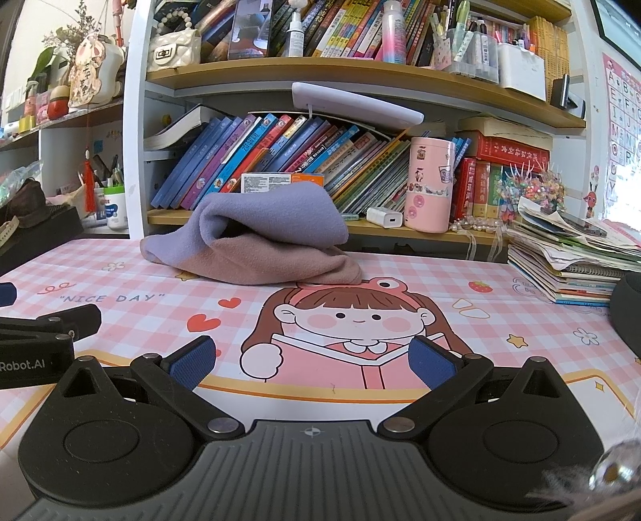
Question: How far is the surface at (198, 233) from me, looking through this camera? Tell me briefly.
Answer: 326 millimetres.

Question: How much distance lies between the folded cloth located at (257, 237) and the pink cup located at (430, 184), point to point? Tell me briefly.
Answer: The distance is about 306 millimetres.

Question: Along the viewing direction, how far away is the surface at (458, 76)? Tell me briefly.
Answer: 396 millimetres from the camera.

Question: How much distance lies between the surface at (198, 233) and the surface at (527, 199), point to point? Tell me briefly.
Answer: Estimated: 599 millimetres.

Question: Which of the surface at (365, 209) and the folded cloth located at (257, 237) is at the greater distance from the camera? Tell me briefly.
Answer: The surface at (365, 209) is the farther one.

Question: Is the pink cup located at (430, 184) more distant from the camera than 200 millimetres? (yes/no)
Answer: yes

